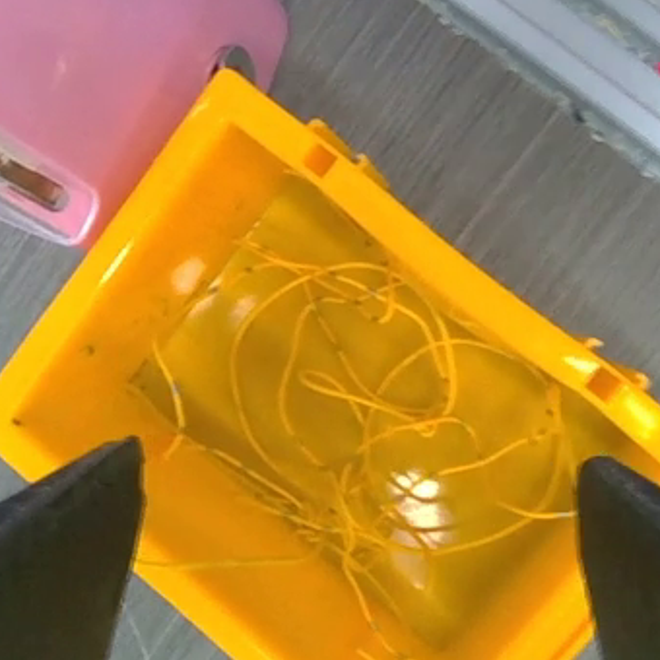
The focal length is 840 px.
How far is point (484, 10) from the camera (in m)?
0.293
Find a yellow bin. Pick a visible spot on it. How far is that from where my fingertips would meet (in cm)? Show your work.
Where the fingertips would meet: at (354, 470), depth ≈ 14.9 cm
Yellow bin: at (363, 410), depth ≈ 28.8 cm
Forward = object depth − fingertip depth = 28.8 − 14.9 = 13.9 cm
Right of the fingertips ≈ 0.0 cm
Down from the fingertips ≈ -0.5 cm
Total distance = √(forward² + right² + down²) = √(13.9² + 0.0² + (-0.5)²) = 13.9 cm
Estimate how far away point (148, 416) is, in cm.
28.5
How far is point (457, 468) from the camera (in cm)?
28.4
